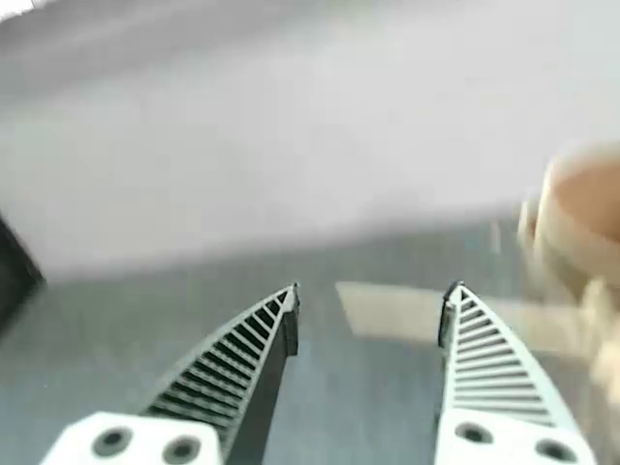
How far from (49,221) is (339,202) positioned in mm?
373

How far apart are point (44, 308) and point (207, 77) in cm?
37.1

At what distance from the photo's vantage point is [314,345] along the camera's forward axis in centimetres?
39.3

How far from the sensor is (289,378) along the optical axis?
1.215 ft

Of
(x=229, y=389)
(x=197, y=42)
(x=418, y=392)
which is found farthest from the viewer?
(x=197, y=42)

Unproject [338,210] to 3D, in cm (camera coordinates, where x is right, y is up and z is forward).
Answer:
(3.6, 2.3, 50.8)

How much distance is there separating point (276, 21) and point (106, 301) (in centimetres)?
38.2

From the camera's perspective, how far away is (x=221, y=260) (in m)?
0.556

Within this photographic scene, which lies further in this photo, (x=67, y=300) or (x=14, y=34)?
(x=67, y=300)

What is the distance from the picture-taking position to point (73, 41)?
42.6 centimetres

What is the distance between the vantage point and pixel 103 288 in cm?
57.0

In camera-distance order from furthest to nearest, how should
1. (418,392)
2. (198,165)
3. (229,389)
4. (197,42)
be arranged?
(198,165) > (197,42) > (418,392) > (229,389)

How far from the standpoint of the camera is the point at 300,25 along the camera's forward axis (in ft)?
1.319

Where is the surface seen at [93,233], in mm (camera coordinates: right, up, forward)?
(-277, -5, 568)

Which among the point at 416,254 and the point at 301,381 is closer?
the point at 301,381

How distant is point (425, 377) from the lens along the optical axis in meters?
0.341

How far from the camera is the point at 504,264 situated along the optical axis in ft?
1.378

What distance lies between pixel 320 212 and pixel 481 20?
0.248 meters

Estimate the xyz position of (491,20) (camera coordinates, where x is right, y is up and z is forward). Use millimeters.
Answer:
(161, 183, 385)

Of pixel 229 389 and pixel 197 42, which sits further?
pixel 197 42

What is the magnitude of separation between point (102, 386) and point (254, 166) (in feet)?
0.881

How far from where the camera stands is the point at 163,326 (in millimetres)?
472

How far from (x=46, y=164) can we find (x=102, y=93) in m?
0.127
